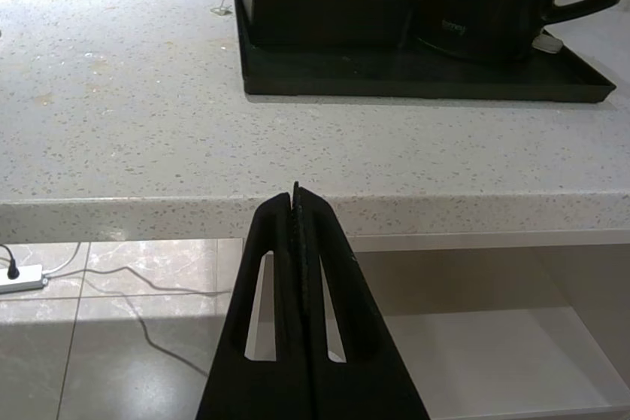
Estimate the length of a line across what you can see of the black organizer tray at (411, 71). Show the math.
True size ≈ 34.0 cm
Endpoints: (239, 39), (577, 102)
Size in pixels = √((577 - 239)² + (102 - 39)²) = 344 px
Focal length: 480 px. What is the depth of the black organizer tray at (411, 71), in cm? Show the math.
Depth = focal length × true size / size in pixels = 480 × 34.0 / 344 = 47.4 cm
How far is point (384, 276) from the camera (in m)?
0.80
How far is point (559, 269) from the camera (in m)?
0.81
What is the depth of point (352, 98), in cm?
44.2
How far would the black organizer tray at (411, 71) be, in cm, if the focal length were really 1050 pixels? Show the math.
Depth = focal length × true size / size in pixels = 1050 × 34.0 / 344 = 103.8 cm
